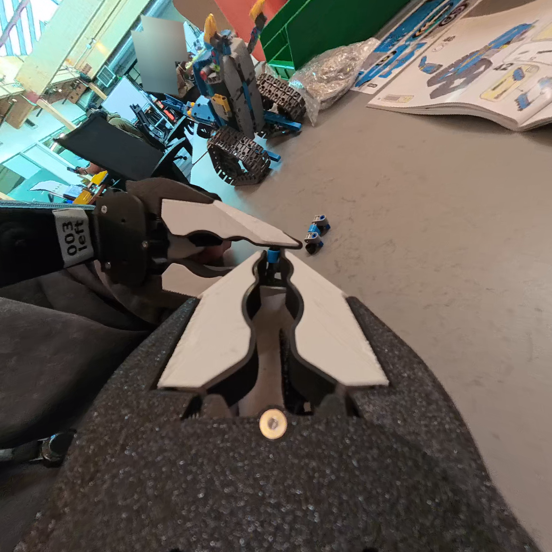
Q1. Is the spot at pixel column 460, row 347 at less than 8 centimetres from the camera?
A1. Nope.

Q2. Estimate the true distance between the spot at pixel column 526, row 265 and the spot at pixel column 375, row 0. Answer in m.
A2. About 0.492 metres.

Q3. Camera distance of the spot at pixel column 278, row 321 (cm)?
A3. About 20.9 centimetres.

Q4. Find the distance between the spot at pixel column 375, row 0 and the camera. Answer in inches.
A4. About 14.4 inches.

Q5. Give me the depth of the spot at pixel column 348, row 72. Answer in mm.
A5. About 317 millimetres.

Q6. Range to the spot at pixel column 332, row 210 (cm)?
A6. About 24.1 centimetres.

